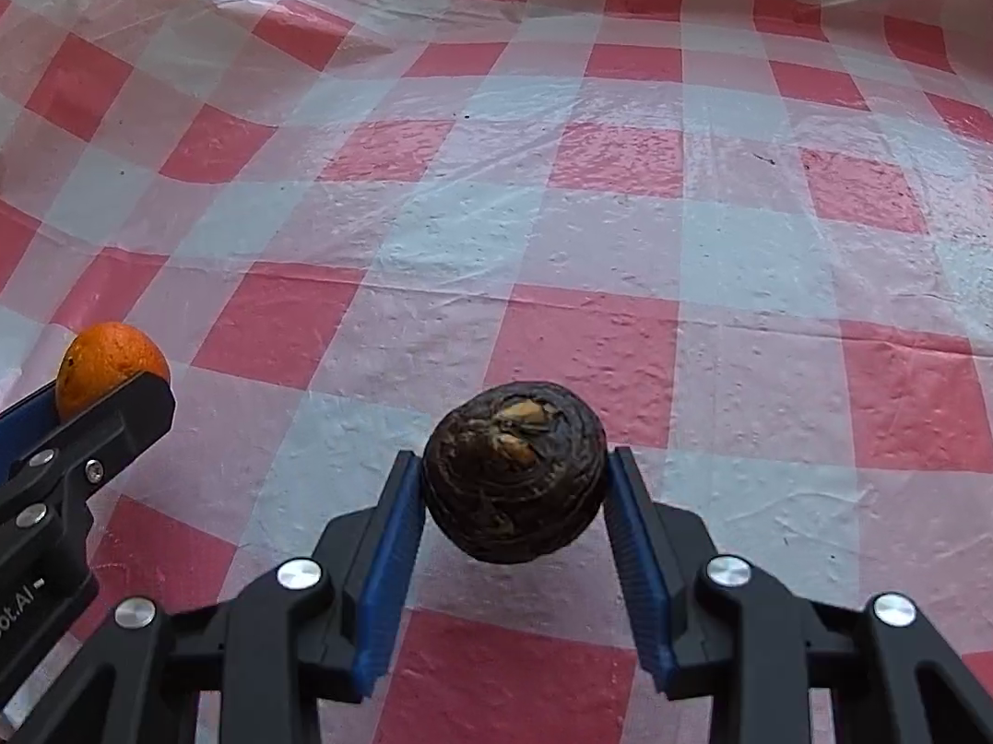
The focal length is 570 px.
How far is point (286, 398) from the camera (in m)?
0.175
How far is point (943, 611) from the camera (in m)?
0.106
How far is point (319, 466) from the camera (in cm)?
15.8
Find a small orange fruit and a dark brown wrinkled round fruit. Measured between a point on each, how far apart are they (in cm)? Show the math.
Small orange fruit: pixel (106, 355), depth ≈ 12.3 cm
Dark brown wrinkled round fruit: pixel (511, 463), depth ≈ 10.8 cm
Difference across the image ≈ 11.0 cm
Depth difference = 12.3 - 10.8 = 1.5 cm
Straight-line distance = √(difference across the image² + depth difference²) = √(11.0² + 1.5²) = 11.1 cm
